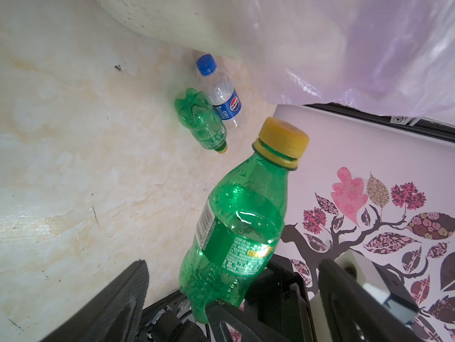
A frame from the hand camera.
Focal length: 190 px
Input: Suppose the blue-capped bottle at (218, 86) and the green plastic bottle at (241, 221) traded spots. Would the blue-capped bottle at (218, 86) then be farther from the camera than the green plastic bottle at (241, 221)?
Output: no
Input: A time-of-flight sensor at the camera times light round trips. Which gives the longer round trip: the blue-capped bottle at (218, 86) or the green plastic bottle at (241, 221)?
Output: the blue-capped bottle
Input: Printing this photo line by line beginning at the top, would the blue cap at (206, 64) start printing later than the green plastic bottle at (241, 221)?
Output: no
